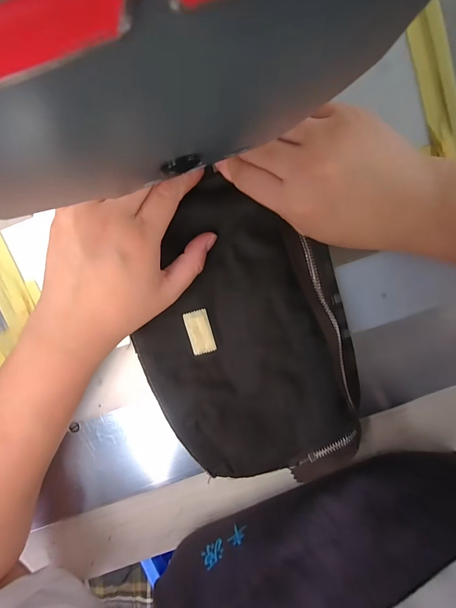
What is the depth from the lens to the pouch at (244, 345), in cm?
24.1
